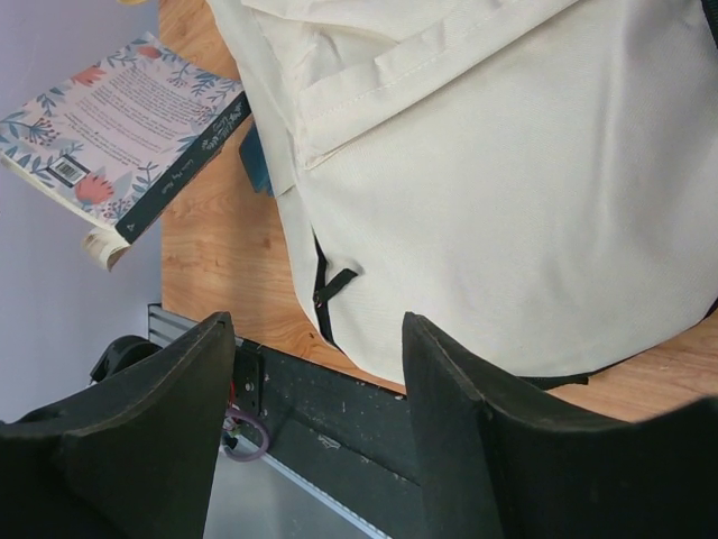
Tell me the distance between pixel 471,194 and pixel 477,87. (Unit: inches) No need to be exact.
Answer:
They're about 2 inches apart.
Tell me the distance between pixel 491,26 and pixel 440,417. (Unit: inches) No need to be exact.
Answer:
They're about 8 inches apart.
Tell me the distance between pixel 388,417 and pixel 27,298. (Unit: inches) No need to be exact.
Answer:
They're about 25 inches apart.
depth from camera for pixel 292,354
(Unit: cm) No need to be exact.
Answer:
50 centimetres, roughly.
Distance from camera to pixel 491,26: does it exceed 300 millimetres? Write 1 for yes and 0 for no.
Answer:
0
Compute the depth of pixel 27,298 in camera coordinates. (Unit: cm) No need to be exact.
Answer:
It's 70 centimetres away.
